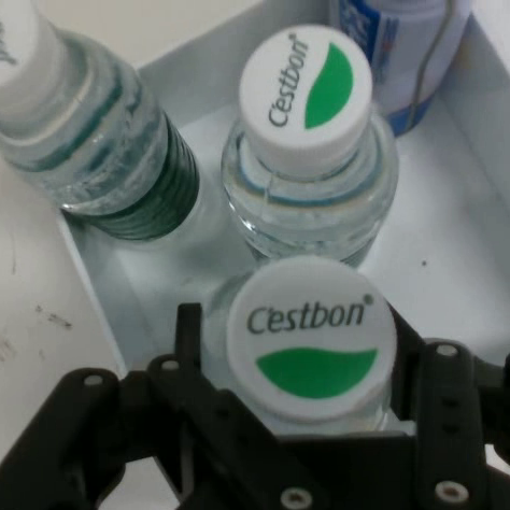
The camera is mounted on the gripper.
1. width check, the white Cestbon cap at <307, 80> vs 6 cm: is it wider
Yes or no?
no
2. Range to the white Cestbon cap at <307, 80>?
approx. 15.9 cm
